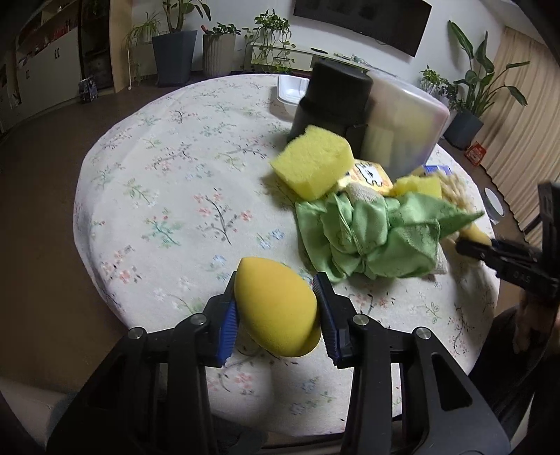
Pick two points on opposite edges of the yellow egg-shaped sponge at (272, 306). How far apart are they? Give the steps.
Physical size: about 3.4 cm
Edges: (238, 310), (317, 302)
Size in pixels = sqrt((317 - 238)^2 + (310 - 302)^2) = 79 px
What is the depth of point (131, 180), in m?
0.181
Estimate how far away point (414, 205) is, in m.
0.133
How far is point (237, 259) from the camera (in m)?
0.155
